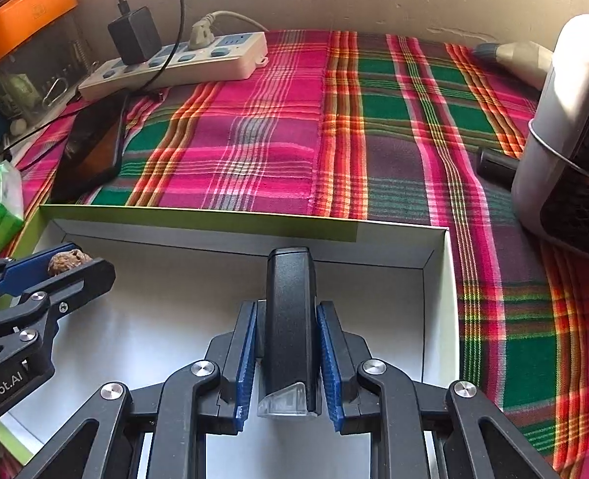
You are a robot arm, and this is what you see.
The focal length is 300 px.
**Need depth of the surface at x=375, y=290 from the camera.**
Its depth is about 13.5 cm.

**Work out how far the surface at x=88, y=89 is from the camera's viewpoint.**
28.9 cm or so.

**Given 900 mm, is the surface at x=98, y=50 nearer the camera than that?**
yes

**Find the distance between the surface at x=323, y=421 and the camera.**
It's roughly 10.7 cm from the lens.

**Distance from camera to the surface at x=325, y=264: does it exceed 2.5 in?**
yes

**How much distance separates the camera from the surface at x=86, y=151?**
Close to 21.8 cm.

